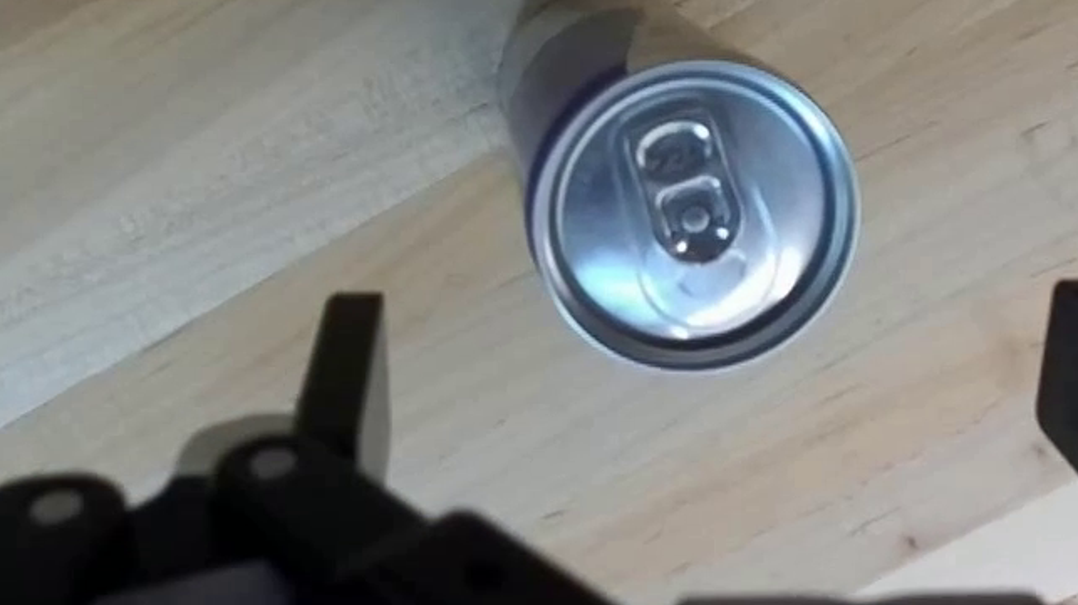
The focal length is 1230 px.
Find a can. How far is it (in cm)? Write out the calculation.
Pixel: (684, 166)
Endpoints: (525, 205), (842, 140)
Size in pixels = √((842 - 525)² + (205 - 140)²) = 324 px
True size ≈ 5.0 cm
Distance = focal length × true size / size in pixels = 1230 × 5.0 / 324 = 19.0 cm
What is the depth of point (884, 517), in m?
0.348
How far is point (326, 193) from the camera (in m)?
0.316
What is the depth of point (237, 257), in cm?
31.9
